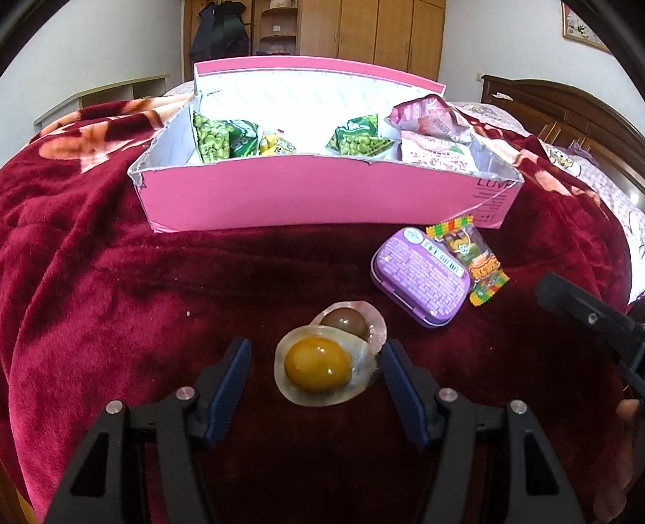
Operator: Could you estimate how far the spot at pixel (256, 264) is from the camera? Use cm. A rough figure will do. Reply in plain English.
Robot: About 14 cm from the camera.
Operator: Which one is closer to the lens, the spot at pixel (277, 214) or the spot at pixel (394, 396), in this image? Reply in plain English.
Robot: Looks like the spot at pixel (394, 396).
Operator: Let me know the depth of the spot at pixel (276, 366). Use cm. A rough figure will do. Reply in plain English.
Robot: It's roughly 11 cm from the lens.
